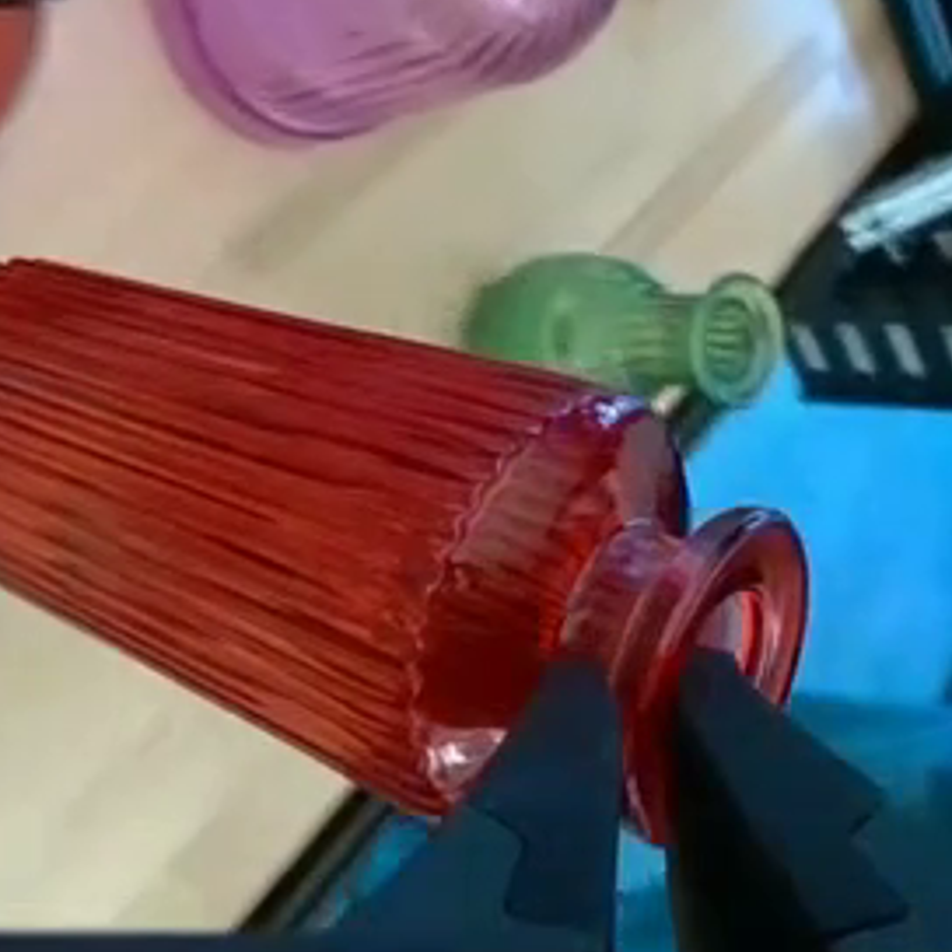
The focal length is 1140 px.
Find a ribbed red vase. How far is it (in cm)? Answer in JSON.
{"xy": [351, 516], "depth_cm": 13.1}
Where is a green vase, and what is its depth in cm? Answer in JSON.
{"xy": [575, 316], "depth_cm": 46.1}
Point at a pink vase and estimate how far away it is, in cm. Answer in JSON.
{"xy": [460, 1], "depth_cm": 22.3}
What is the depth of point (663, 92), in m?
0.56
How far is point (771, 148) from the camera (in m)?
0.62
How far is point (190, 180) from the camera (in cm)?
41.5
